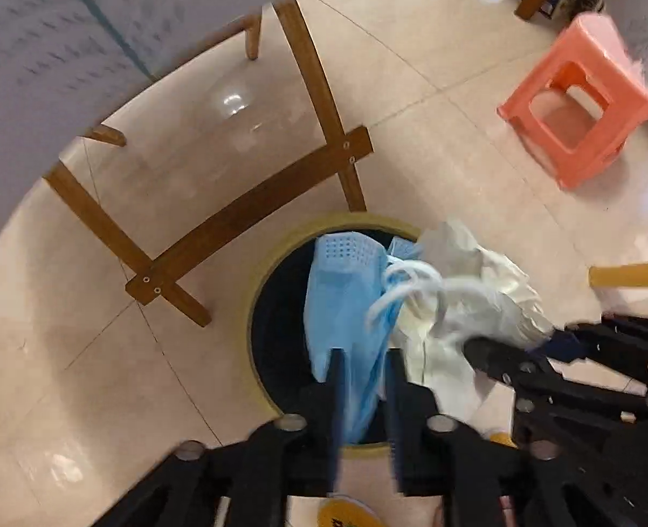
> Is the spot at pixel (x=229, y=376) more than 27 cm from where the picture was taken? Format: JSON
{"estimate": true}
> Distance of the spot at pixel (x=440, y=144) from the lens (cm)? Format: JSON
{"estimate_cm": 60.6}
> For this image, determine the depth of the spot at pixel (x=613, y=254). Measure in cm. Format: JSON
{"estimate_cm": 52.9}
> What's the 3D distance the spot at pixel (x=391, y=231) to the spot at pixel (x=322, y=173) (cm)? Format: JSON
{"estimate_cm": 16.1}
